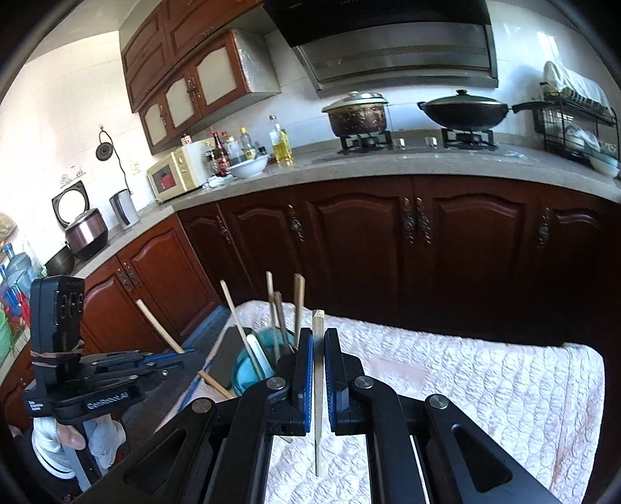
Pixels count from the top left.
- Out of the pot at (359, 114) and the surface at (365, 142), which is closer in?
- the pot at (359, 114)
- Distance of the surface at (420, 408) from the lens? Report lengths in cm.
- approx. 7 centimetres
- Which one is less deep in the scene, the teal cup at (248, 361) or the thin pale chopstick at (318, 388)?
- the thin pale chopstick
- Find which of the surface at (128, 159) and the surface at (345, 244) lies farther from the camera.
- the surface at (128, 159)
- Is the surface at (281, 224) at less than 140 centimetres from the camera?
- yes
